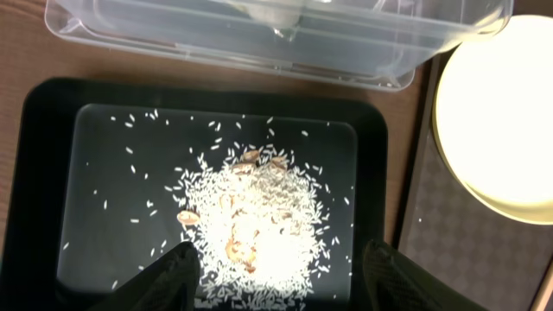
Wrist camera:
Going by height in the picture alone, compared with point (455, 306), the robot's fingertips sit higher.
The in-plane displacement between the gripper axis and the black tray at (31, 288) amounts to 18.7 centimetres to the left and 11.1 centimetres down.
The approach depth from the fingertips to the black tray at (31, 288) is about 7.4 centimetres.
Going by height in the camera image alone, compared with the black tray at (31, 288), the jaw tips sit higher.
